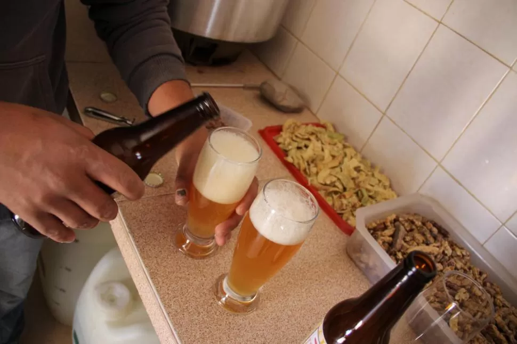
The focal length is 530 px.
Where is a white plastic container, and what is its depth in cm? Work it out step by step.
Location: (71, 268)
Edges: (48, 306), (101, 222)
Span in pixels = √((101 - 48)² + (306 - 222)²) = 99 px
Actual span ≈ 16.7 cm
Distance = focal length × actual span / span in pixels = 530 × 16.7 / 99 = 89.4 cm
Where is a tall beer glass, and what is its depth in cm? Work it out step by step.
Location: (266, 243)
Edges: (226, 309), (300, 185)
Span in pixels = √((300 - 226)² + (309 - 185)²) = 144 px
Actual span ≈ 15.5 cm
Distance = focal length × actual span / span in pixels = 530 × 15.5 / 144 = 57.0 cm
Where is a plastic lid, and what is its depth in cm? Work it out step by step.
Location: (113, 299)
Edges: (100, 284), (126, 313)
Span in pixels = √((126 - 100)² + (313 - 284)²) = 39 px
Actual span ≈ 5.5 cm
Distance = focal length × actual span / span in pixels = 530 × 5.5 / 39 = 74.7 cm
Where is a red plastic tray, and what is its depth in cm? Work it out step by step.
Location: (300, 176)
Edges: (266, 127), (349, 235)
Span in pixels = √((349 - 266)² + (235 - 127)²) = 136 px
Actual span ≈ 20.8 cm
Distance = focal length × actual span / span in pixels = 530 × 20.8 / 136 = 81.1 cm
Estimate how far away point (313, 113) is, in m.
1.001
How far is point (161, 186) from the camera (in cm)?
71.3
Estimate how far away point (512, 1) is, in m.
0.711
